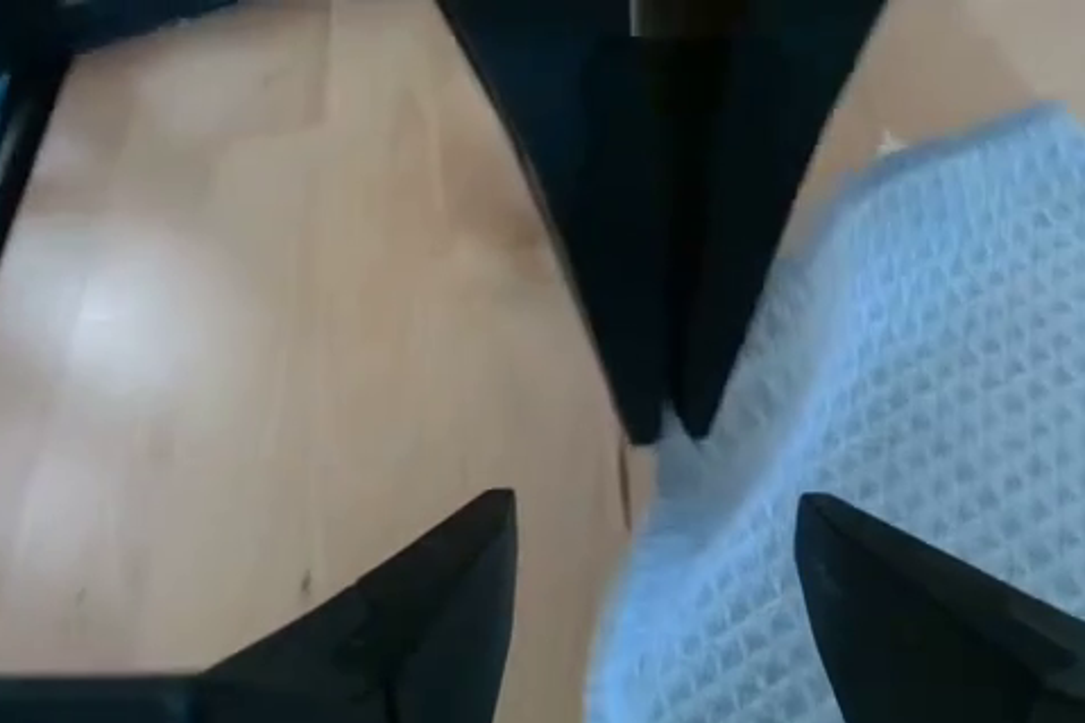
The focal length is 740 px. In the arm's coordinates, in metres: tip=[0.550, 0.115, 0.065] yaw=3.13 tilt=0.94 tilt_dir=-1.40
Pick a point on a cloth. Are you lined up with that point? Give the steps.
Cloth: pixel (1031, 370)
Where the gripper would land, going straight down: (716, 651)
Offset right in the image ≈ 0.083 m
Offset up in the image ≈ 0.063 m
Image right, in the arm's axes = (cos(yaw), sin(yaw)) = (cos(3.13), sin(3.13)) = (-1.000, 0.012)
Image up, in the arm's axes = (-sin(yaw), cos(yaw)) = (-0.012, -1.000)
Move = offset right × image right + offset up × image up = 0.083 × (-1.000, 0.012) + 0.063 × (-0.012, -1.000) = (-0.084, -0.062) m
Goal = tip + move = (0.550, 0.115) + (-0.084, -0.062) = (0.466, 0.053) m
Distance to move = √((-0.084)² + (-0.062)²) = 0.104 m
Lined up (within 0.02 m)? 0.104 ≥ 0.02, so no
